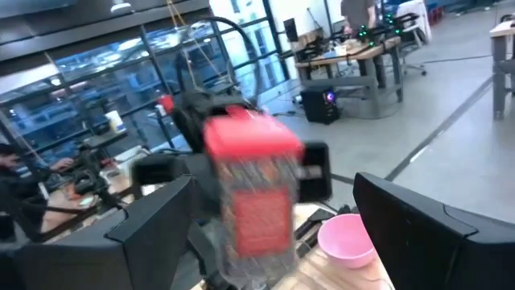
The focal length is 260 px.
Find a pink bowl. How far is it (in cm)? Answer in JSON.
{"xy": [344, 238], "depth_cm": 70.2}
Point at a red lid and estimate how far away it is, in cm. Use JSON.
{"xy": [245, 134], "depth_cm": 13.4}
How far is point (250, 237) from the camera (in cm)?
13.7
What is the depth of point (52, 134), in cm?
386.1
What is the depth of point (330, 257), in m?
0.635
